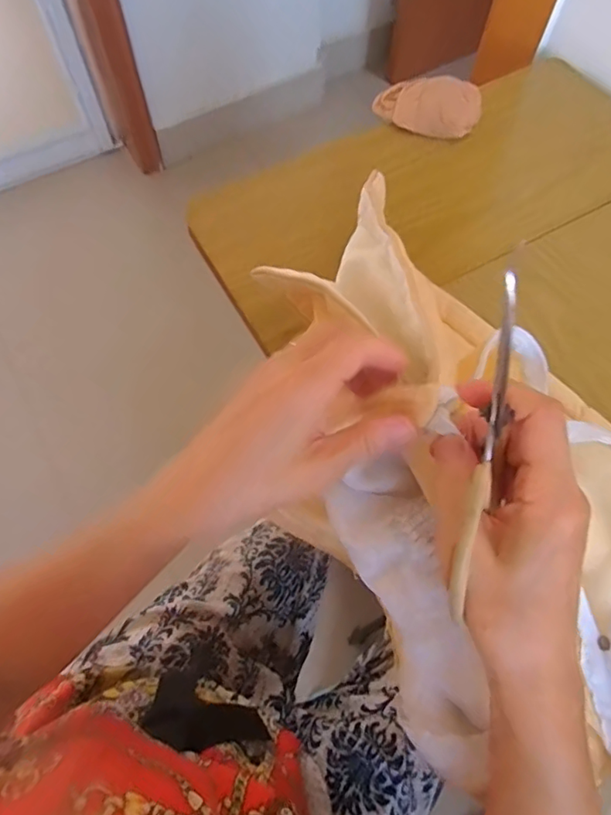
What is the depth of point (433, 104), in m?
0.48
